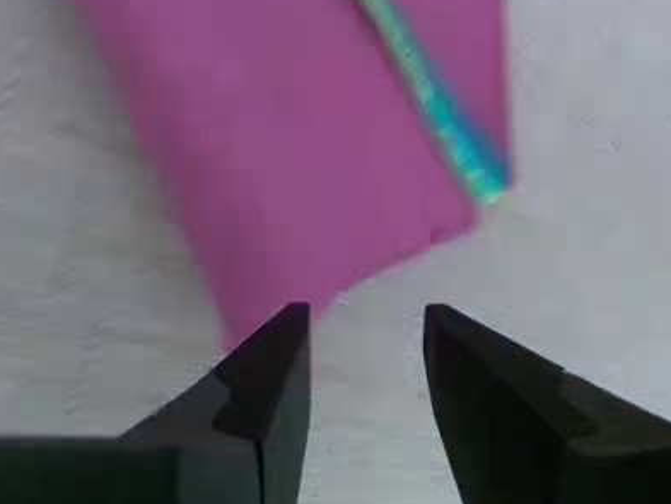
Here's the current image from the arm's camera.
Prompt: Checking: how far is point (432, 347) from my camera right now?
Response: Approximately 0.10 m

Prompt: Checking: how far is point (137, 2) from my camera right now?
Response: Approximately 0.12 m

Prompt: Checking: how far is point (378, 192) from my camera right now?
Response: Approximately 0.17 m

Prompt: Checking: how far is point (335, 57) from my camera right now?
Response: Approximately 0.15 m

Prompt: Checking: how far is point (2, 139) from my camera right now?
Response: Approximately 0.12 m

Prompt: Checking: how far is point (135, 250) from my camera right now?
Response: Approximately 0.14 m

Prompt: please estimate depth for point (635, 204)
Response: Approximately 0.23 m

